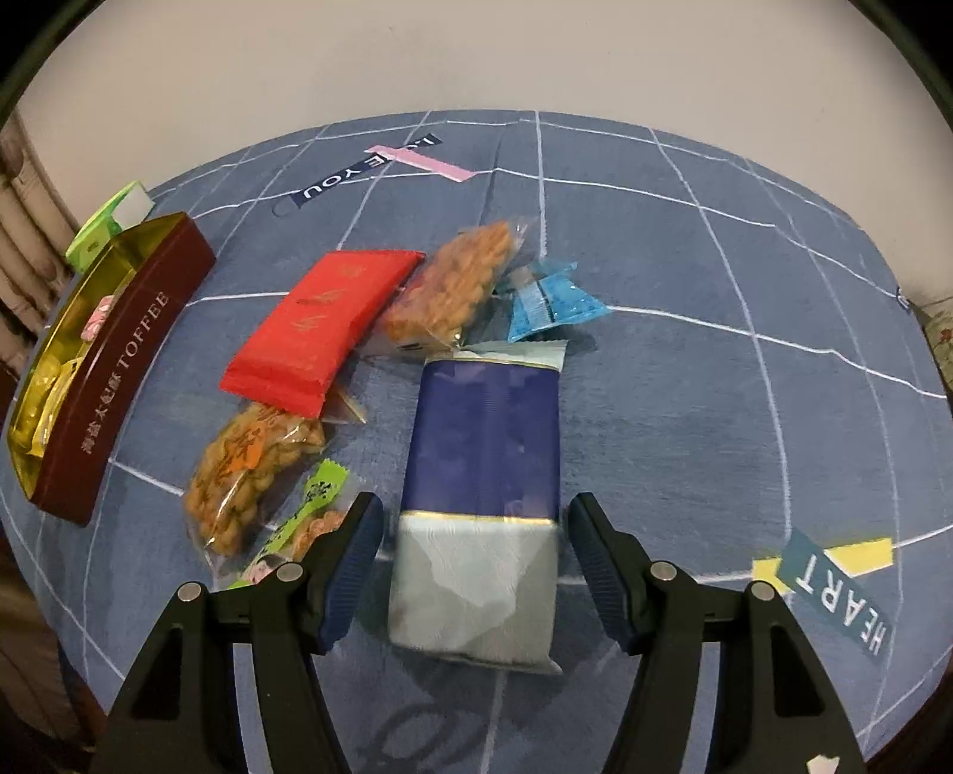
(1) Trading the positions of the blue packet at pixel (480,506) and the red packet at pixel (322,321), which of them, the blue packet at pixel (480,506) or the red packet at pixel (322,321), moves to the right?
Solution: the red packet
(2) Which way should I slide the picture under the crop box to centre the peanut bag at pixel (251,471), right or left?
Solution: right
(3) From the camera's view, can you rule out the red packet at pixel (322,321) being to the right of the blue packet at pixel (480,506)?
Solution: yes
